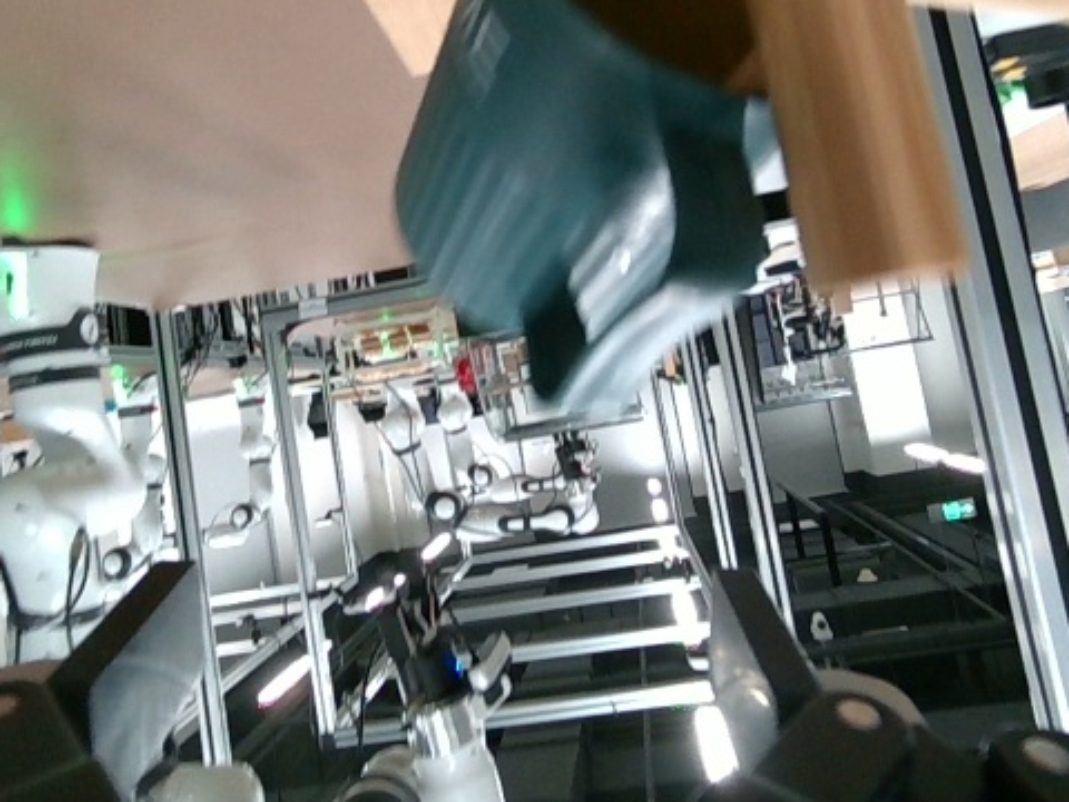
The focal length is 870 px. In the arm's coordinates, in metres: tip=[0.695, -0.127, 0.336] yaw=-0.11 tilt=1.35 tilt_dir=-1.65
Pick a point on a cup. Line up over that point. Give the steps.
Cup: at (573, 188)
Where the gripper would land: above the image
Error right in the image: about 0.038 m
Error up in the image: about 0.006 m, after correcting for the viewing angle (in raw pixels, the point is below the landing spot)
Image right, in the arm's axes = (cos(yaw), sin(yaw)) = (cos(-0.11), sin(-0.11)) = (0.994, -0.110)
Image up, in the arm's axes = (-sin(yaw), cos(yaw)) = (0.110, 0.994)
Move = error right * image right + error up * image up = 0.038 * (0.994, -0.110) + 0.006 * (0.110, 0.994) = (0.038, 0.002) m
Target = tip + move = (0.695, -0.127) + (0.038, 0.002) = (0.733, -0.125) m
Distance to move = sqrt(0.038^2 + 0.002^2) = 0.038 m
Lined up already (within 0.02 m)? 0.038 >= 0.02, so no
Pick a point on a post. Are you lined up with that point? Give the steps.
Post: at (840, 32)
Where the gripper would land: above the image
Error right in the image: about 0.079 m
Error up in the image: about 0.045 m, after correcting for the viewing angle (in raw pixels, the point is below the landing spot)
Image right, in the arm's axes = (cos(yaw), sin(yaw)) = (cos(-0.11), sin(-0.11)) = (0.994, -0.110)
Image up, in the arm's axes = (-sin(yaw), cos(yaw)) = (0.110, 0.994)
Move = error right * image right + error up * image up = 0.079 * (0.994, -0.110) + 0.045 * (0.110, 0.994) = (0.083, 0.036) m
Target = tip + move = (0.695, -0.127) + (0.083, 0.036) = (0.778, -0.091) m
Distance to move = sqrt(0.083^2 + 0.036^2) = 0.090 m
Lined up (within 0.02 m)? 0.090 >= 0.02, so no
